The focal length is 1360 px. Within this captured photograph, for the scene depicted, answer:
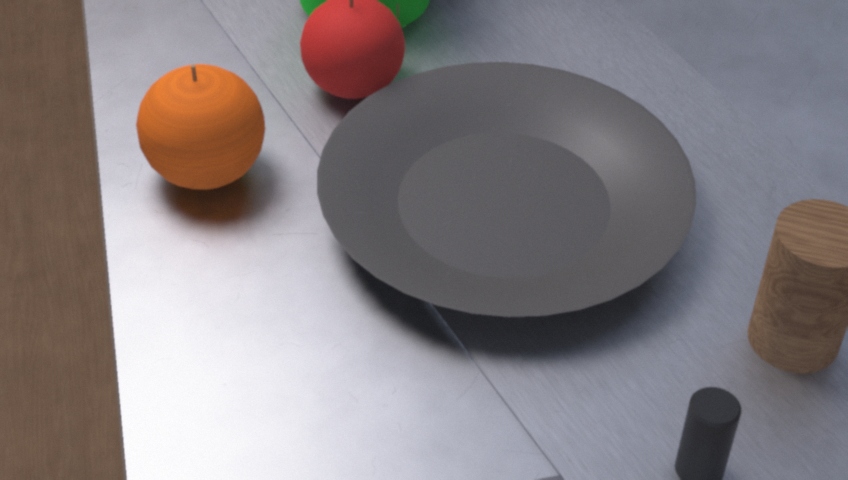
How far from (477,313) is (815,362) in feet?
0.58

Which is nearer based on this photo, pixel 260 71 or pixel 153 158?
pixel 153 158

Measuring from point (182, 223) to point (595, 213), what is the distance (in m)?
0.24

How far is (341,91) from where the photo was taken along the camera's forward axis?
2.744ft

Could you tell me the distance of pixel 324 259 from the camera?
762 millimetres

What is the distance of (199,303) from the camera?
2.416ft

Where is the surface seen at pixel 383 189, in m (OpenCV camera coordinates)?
(-0.024, -0.029, 0.790)

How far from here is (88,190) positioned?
205.4cm

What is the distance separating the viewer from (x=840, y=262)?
0.65 meters

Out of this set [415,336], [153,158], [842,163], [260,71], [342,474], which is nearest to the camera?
[342,474]

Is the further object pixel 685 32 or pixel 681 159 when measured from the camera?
pixel 685 32

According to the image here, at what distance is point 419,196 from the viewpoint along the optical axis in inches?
31.12

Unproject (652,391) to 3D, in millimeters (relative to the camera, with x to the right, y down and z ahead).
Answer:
(117, 77, 694)

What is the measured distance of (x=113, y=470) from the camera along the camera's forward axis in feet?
5.54

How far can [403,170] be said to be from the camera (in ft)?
2.64

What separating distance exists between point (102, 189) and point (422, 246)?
0.643 feet

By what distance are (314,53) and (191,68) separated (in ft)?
0.31
